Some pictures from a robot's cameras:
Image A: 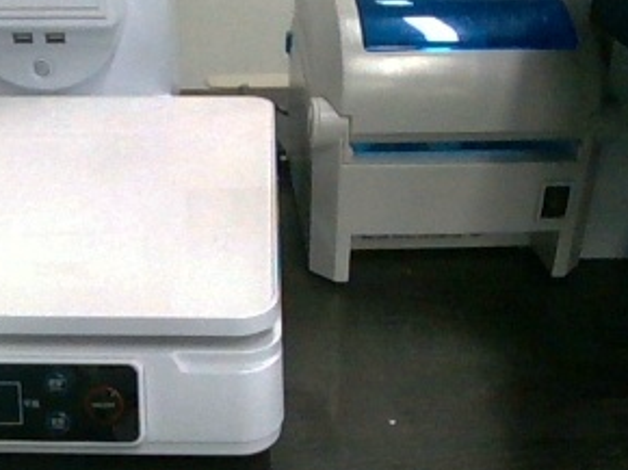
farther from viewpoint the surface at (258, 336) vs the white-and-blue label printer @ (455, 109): the white-and-blue label printer @ (455, 109)
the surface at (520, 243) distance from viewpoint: 60.1 centimetres
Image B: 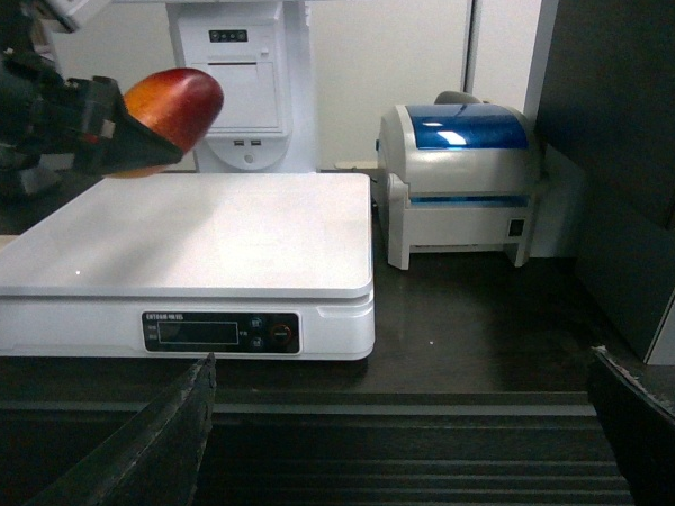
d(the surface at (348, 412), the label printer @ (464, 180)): 28.0 centimetres
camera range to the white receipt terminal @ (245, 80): 60.4 centimetres
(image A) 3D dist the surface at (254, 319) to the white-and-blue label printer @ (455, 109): 21.3 centimetres
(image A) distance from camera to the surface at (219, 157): 52.5 centimetres
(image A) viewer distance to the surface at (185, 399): 37.9 centimetres
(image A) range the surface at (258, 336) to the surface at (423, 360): 15.1 centimetres
